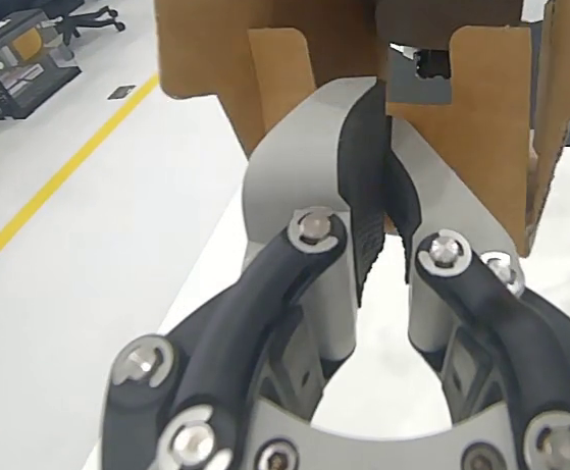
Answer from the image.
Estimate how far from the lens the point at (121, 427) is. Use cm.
7.7
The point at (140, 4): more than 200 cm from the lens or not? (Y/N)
Y
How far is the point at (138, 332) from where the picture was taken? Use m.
1.552
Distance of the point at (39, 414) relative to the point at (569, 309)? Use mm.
1417
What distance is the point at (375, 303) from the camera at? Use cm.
55.2
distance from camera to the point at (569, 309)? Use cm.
46.4
